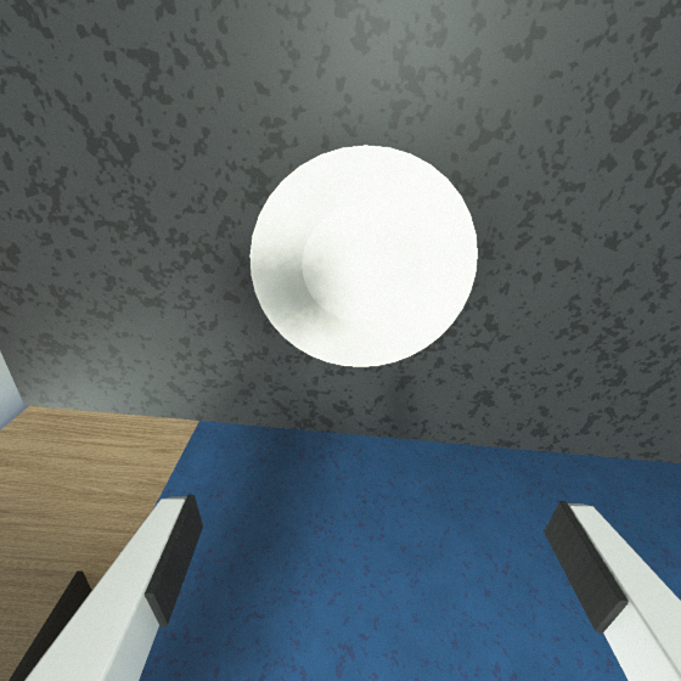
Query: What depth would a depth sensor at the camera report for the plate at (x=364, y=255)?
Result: 23.1cm.
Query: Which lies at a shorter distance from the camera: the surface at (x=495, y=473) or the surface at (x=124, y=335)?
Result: The surface at (x=124, y=335).
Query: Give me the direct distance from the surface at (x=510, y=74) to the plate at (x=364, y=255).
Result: 12.2cm.
